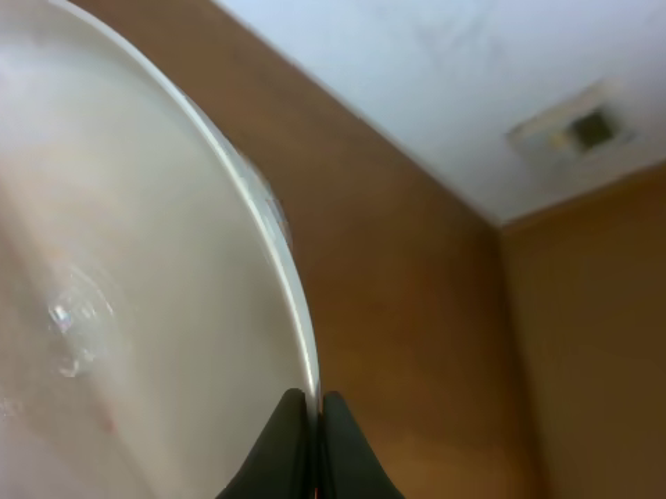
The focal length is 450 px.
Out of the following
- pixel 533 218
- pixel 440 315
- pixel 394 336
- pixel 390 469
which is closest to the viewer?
pixel 390 469

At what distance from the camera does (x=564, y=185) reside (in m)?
0.796

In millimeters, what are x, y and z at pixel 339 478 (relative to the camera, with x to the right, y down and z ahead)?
(1, 30, 60)

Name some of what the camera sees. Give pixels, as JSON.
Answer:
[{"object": "plate", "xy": [53, 264]}]

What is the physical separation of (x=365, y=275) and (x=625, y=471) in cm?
49.1

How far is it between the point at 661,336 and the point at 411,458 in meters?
0.462

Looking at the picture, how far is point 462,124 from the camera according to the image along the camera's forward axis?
0.666 metres

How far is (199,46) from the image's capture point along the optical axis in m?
0.448

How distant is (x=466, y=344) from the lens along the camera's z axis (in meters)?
0.638

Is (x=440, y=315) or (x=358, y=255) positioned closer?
(x=358, y=255)

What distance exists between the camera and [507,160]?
74.0 cm

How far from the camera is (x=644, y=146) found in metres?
0.715

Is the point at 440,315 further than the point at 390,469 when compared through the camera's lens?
Yes

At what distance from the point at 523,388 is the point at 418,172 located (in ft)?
1.243

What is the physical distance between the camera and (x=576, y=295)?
0.767 metres

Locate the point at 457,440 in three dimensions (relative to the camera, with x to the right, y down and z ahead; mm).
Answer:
(145, 224, 534)

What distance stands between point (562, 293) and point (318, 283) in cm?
52.4

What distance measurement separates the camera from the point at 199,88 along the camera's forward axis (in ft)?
1.402
